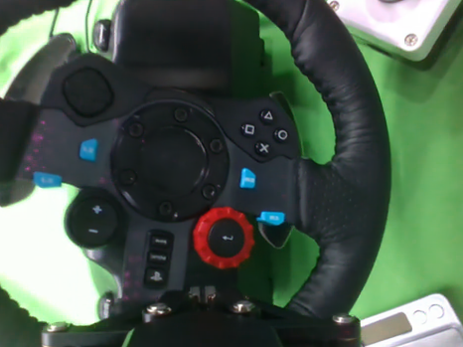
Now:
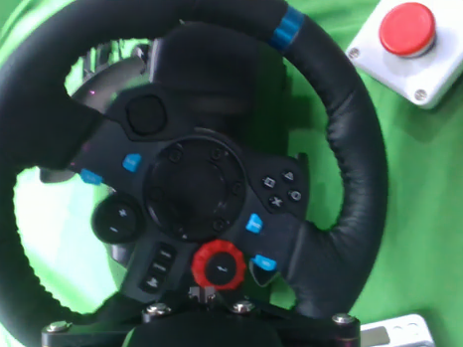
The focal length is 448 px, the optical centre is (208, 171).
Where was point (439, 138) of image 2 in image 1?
[436, 96]
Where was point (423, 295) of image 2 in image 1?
[443, 273]
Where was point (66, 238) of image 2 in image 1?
[46, 261]
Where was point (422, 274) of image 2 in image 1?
[437, 249]
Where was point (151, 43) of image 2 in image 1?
[113, 16]
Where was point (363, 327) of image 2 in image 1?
[378, 317]
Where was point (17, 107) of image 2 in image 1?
out of view
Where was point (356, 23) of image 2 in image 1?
out of view
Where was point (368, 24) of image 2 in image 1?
out of view
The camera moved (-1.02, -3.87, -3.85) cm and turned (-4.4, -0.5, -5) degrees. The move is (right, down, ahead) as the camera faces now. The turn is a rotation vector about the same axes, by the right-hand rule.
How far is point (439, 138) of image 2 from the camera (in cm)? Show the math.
Same point in image 1: (436, 96)
Lens distortion: small
Without the rotation = (436, 96) rotated by (4.4, 0.5, 5) degrees = (452, 81)
Disparity in y = 81 - 138 = -57 px
Pixels from centre = 81 - 171 = -90 px
Depth = (focal length * move down - pixels from centre * move ahead) / disparity = (448 * (-3.87) - (-90) * (-3.85)) / (-57) = (-1733.76 - 346.5) / (-57) = -2080.26 / (-57) = 36.5 cm
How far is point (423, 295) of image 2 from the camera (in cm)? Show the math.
Same point in image 1: (443, 273)
Lens distortion: small
Without the rotation = (443, 273) rotated by (4.4, 0.5, 5) degrees = (436, 258)
Disparity in y = 258 - 295 = -37 px
Pixels from centre = 258 - 171 = 87 px
Depth = (focal length * move down - pixels from centre * move ahead) / disparity = (448 * (-3.87) - 87 * (-3.85)) / (-37) = (-1733.76 - (-334.95)) / (-37) = -1398.81 / (-37) = 37.8 cm
